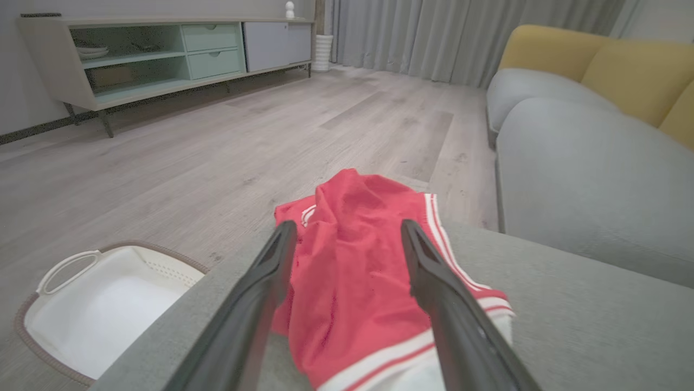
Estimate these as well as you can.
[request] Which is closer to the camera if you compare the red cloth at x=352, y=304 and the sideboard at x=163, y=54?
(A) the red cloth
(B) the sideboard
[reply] A
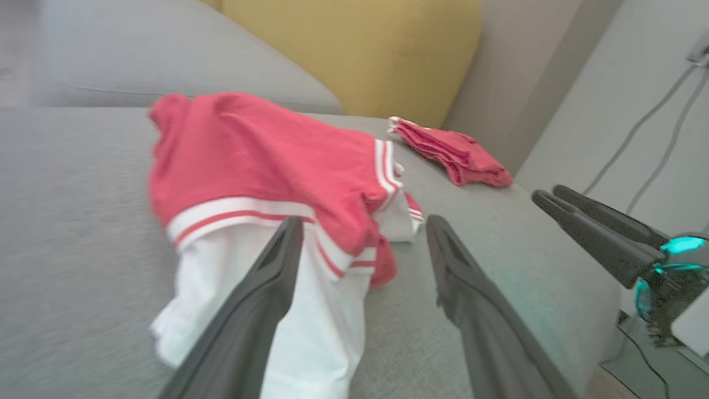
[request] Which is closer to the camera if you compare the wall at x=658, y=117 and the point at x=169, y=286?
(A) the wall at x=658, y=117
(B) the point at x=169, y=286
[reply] B
